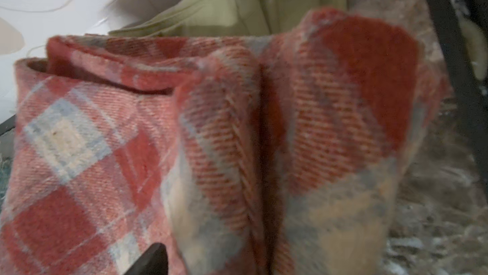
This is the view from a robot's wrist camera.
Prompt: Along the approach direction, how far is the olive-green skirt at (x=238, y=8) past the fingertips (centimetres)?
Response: 9.0 centimetres from the fingertips.

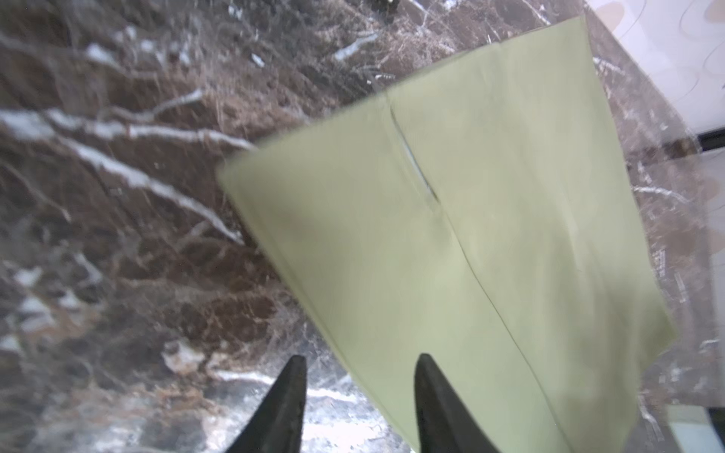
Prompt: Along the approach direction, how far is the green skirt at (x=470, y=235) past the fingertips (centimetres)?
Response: 11.1 centimetres from the fingertips.

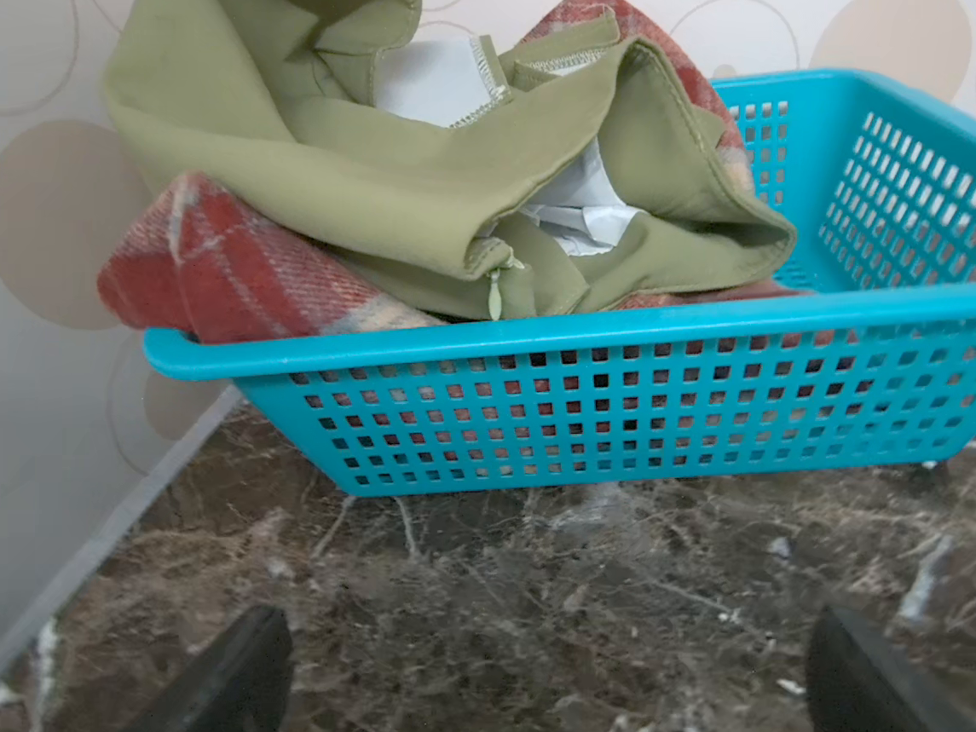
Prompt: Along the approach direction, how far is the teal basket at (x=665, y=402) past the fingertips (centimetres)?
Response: 11.6 centimetres from the fingertips.

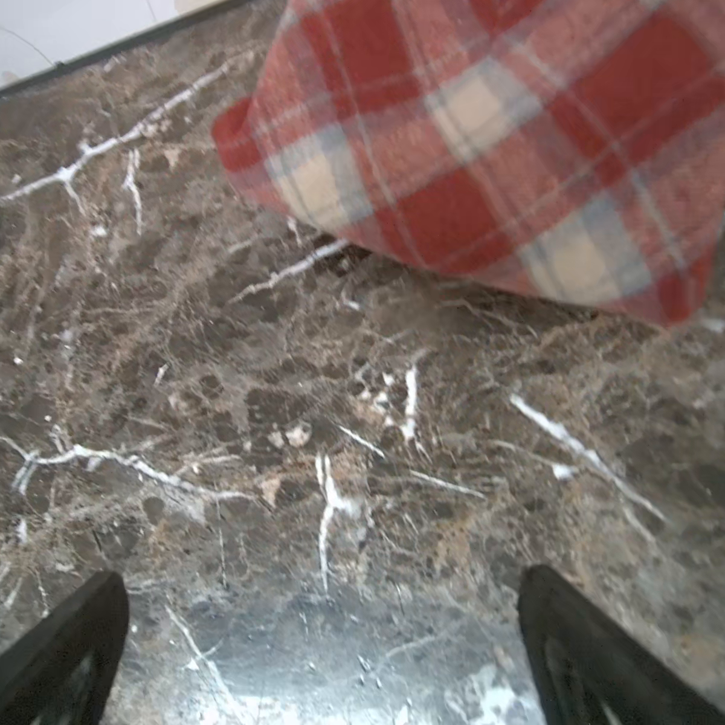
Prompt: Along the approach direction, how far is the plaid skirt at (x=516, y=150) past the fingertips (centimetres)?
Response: 15.4 centimetres from the fingertips.

